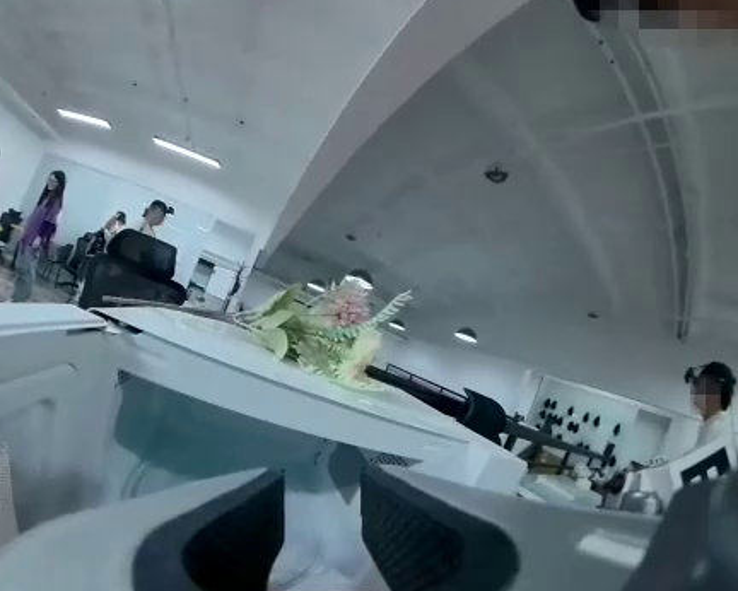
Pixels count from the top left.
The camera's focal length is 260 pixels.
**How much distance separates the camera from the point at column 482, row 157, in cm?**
242.8 cm

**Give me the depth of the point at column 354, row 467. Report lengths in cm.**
30.3 cm

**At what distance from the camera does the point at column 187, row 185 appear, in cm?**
374.2 cm

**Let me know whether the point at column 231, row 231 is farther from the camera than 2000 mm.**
yes

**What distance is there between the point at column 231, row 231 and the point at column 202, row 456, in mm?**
4723 mm

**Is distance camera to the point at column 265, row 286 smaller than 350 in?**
yes

